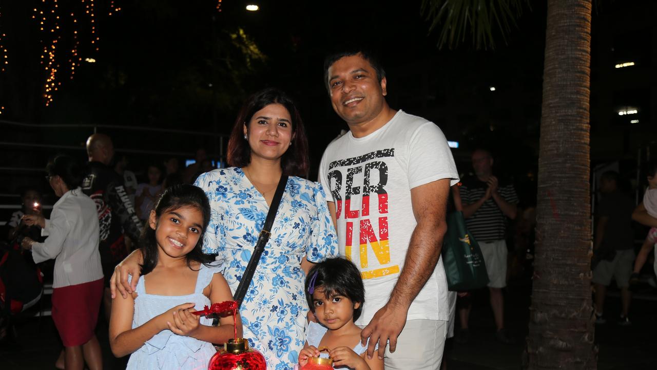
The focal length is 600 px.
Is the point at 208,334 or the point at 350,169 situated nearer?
the point at 208,334

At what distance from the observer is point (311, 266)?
354 cm

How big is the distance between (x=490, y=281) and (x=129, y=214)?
15.9 feet

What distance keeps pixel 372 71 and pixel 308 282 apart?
1.24 metres

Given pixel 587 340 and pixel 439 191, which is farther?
pixel 587 340

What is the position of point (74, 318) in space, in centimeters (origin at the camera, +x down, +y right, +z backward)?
(123, -235, -555)

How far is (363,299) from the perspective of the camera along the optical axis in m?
3.19

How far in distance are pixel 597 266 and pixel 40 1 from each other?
11.7 metres

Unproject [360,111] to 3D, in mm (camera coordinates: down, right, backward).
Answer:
(-409, 178, -3326)

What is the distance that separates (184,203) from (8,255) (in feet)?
17.3

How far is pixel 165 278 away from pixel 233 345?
77 centimetres

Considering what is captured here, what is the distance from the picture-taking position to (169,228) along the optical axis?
9.65 ft

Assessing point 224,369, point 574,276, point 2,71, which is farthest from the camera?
point 2,71

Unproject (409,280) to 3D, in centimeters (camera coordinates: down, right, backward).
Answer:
(46, 38, -285)

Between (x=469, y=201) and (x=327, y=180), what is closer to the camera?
(x=327, y=180)

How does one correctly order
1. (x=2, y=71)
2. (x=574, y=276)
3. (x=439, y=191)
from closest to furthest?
(x=439, y=191) → (x=574, y=276) → (x=2, y=71)

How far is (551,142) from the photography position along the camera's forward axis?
5133 millimetres

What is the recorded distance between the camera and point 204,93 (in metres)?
20.5

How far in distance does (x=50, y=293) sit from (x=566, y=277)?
8.12m

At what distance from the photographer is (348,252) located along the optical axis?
3348mm

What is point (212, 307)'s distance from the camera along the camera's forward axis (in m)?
2.44

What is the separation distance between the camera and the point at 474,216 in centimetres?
845

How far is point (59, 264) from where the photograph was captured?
5.67 m
